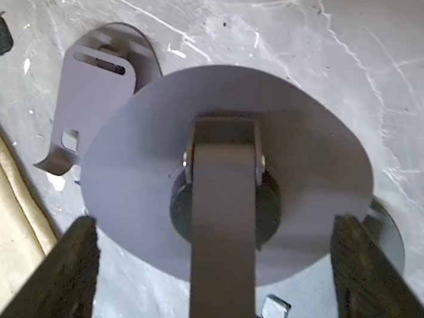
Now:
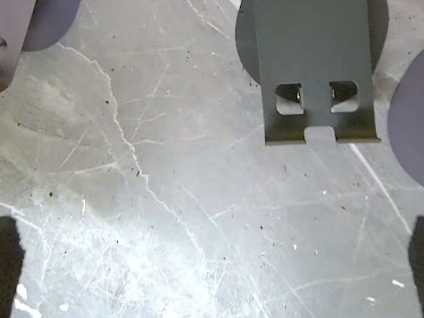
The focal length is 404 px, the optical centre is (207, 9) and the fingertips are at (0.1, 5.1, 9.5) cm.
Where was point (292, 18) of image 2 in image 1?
out of view
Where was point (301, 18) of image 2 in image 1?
out of view
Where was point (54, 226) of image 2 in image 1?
[224, 56]
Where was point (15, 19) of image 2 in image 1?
out of view
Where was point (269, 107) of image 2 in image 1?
out of view
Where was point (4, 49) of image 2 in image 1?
out of view
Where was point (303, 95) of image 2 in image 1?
out of view
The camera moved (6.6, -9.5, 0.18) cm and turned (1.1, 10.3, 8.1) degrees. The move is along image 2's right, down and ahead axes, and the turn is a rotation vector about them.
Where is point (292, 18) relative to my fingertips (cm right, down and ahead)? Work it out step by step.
Match in image 1: out of view, so can't triangulate
Depth by eye ≈ 22.1 cm
Right of the camera = (x − centre x) × depth / focal length = (292 − 207) × 22.1 / 404 = 4.6 cm
Down from the camera = (y − centre y) × depth / focal length = (18 − 9) × 22.1 / 404 = 0.5 cm
From the fingertips = (right, down, depth) − fingertips = (4.6, 0.5, 22.1) − (0.1, 5.1, 9.5) = (4.5, -4.6, 12.6) cm
Between the fingers? no
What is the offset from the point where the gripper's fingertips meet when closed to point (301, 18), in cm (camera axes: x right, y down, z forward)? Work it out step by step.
Match in image 1: out of view, so can't triangulate
Depth by eye ≈ 22.0 cm
Right of the camera = (x − centre x) × depth / focal length = (301 − 207) × 22.0 / 404 = 5.1 cm
Down from the camera = (y − centre y) × depth / focal length = (18 − 9) × 22.0 / 404 = 0.5 cm
From the fingertips = (right, down, depth) − fingertips = (5.1, 0.5, 22.0) − (0.1, 5.1, 9.5) = (5.0, -4.6, 12.5) cm
Between the fingers? no
